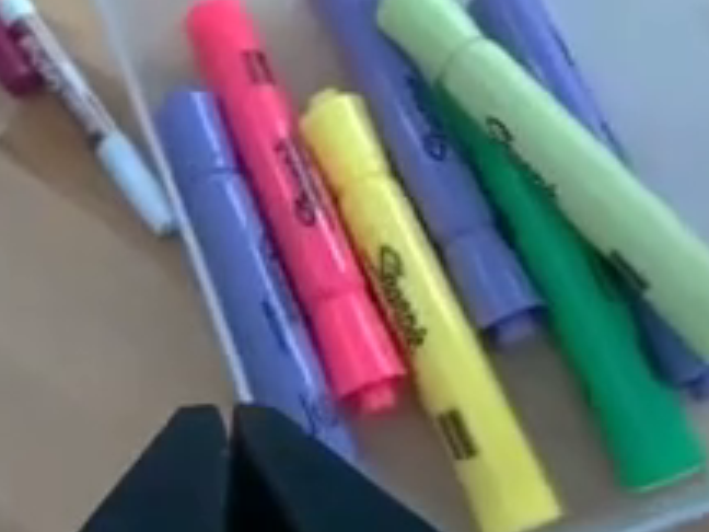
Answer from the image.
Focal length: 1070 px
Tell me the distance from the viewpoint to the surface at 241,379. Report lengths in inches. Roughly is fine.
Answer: Roughly 10 in.
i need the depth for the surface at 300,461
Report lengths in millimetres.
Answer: Roughly 91 mm.
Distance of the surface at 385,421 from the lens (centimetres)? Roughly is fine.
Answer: Roughly 27 cm.
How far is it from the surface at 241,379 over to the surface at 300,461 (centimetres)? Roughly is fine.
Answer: Roughly 17 cm.
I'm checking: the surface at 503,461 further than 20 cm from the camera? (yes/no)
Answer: Yes.
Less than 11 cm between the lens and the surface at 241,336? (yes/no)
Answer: No.
